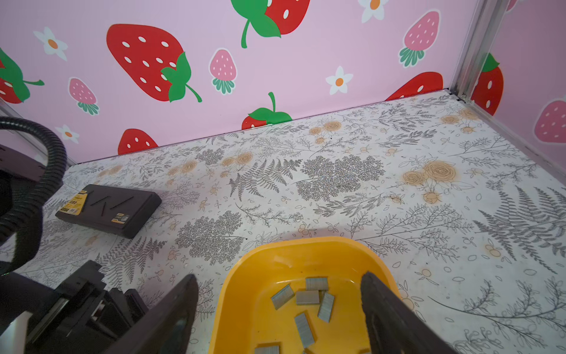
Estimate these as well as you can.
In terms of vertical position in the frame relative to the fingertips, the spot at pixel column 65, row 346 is further down.
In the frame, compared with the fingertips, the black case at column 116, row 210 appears higher.
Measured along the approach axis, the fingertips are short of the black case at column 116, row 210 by 26cm.
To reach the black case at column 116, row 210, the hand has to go left.
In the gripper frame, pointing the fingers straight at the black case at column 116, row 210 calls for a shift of 32cm left and 16cm down.
